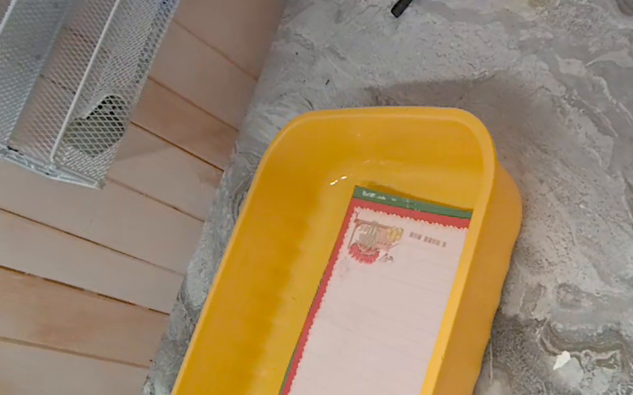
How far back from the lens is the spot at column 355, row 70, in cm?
58
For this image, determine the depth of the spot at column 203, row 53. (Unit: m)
0.73
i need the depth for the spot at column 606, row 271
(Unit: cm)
29
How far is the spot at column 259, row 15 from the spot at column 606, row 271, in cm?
58
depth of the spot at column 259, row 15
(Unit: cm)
77
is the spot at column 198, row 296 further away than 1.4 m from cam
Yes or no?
No
